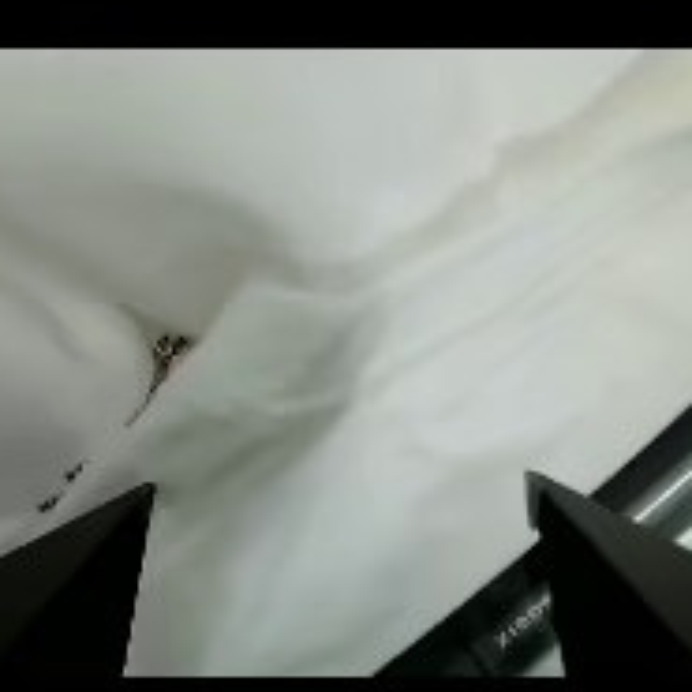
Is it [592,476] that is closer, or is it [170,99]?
[170,99]

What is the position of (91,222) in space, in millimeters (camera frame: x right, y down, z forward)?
(-52, -25, 182)

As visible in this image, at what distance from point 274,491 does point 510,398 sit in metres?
0.064

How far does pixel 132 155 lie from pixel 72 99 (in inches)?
0.60

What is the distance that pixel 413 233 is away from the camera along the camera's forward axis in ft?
0.667

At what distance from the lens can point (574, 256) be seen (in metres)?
0.218

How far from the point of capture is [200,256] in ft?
0.629

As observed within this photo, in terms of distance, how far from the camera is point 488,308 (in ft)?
0.710

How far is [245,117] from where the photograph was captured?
183 millimetres

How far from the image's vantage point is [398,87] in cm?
19.0

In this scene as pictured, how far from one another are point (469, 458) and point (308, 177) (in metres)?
0.085

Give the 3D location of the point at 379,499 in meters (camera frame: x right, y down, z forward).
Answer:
(0.009, 0.039, 0.227)

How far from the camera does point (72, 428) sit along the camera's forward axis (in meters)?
0.196

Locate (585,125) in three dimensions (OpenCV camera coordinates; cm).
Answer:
(5.4, -5.0, 20.6)

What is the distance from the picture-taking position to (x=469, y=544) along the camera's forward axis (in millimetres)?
241

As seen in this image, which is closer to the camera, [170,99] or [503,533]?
[170,99]

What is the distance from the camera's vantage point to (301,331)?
202 millimetres

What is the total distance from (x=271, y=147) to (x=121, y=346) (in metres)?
0.053

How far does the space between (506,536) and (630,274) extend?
0.251 feet

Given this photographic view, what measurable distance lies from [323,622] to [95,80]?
14.6 cm
